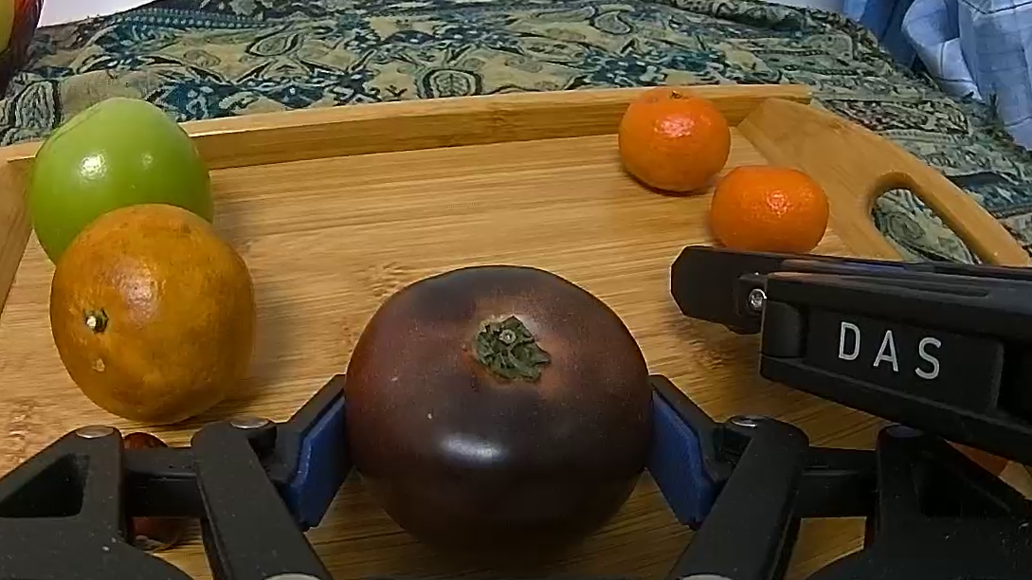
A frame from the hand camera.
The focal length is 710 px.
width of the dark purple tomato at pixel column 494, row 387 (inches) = 2.2
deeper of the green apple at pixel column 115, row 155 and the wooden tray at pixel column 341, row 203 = wooden tray
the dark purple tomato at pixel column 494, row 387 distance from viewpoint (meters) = 0.120
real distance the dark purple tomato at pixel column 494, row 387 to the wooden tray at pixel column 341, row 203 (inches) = 5.6
